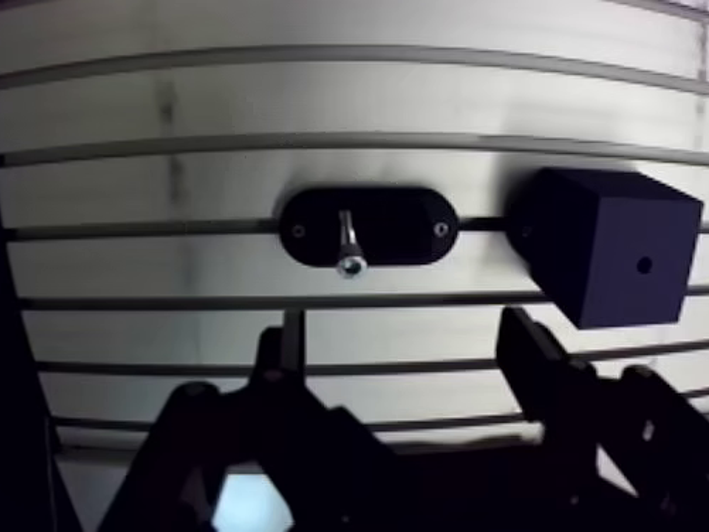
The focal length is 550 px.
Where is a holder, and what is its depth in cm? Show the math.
Pixel: (399, 227)
Opposite edges: (278, 226), (459, 226)
Size in the image = 459 - 278 = 181 px
Physical size ≈ 10.5 cm
Depth = focal length · physical size / size in the image = 550 · 10.5 / 181 = 31.9 cm
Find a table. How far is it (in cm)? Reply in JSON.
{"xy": [210, 101], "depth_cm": 29.0}
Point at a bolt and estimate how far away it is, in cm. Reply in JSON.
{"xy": [344, 244], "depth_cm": 27.4}
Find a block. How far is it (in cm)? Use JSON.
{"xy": [612, 255], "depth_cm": 25.1}
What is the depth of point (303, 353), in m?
0.154
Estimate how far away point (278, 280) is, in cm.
33.1
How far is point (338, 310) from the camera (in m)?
0.339
